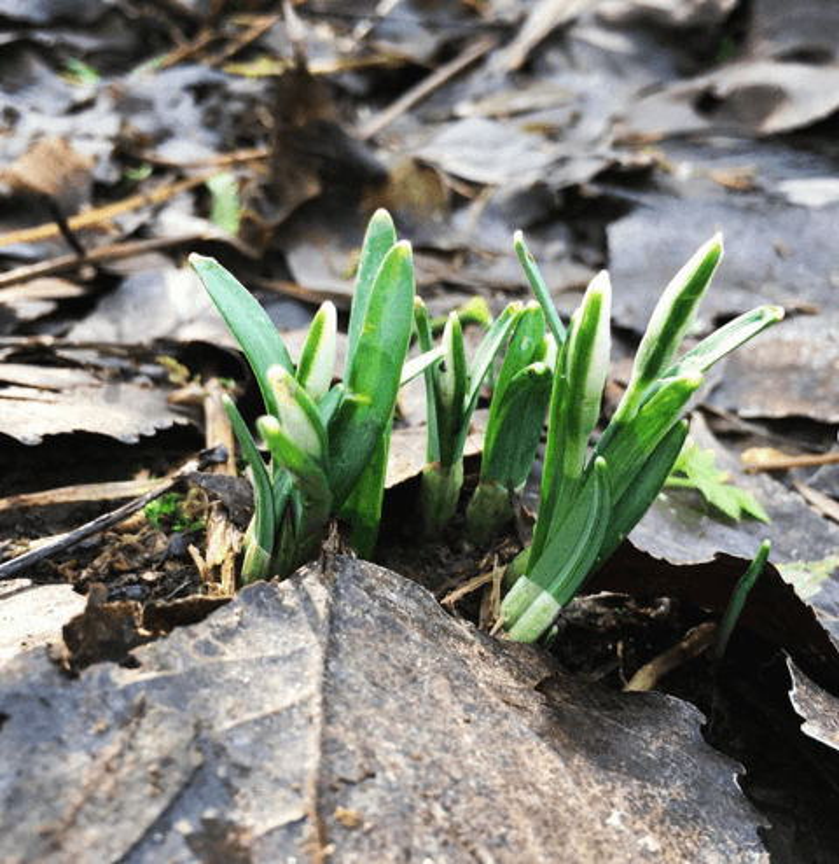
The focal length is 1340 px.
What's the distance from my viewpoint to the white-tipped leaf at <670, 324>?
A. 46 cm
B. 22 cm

B. 22 cm

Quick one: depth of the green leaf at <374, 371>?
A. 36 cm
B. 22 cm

B. 22 cm

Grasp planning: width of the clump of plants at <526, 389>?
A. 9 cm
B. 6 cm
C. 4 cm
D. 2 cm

A. 9 cm

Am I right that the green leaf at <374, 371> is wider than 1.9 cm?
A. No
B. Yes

A. No

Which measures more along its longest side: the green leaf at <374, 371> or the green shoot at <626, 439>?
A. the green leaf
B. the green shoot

B. the green shoot

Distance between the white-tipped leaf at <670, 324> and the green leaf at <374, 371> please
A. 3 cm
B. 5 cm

B. 5 cm

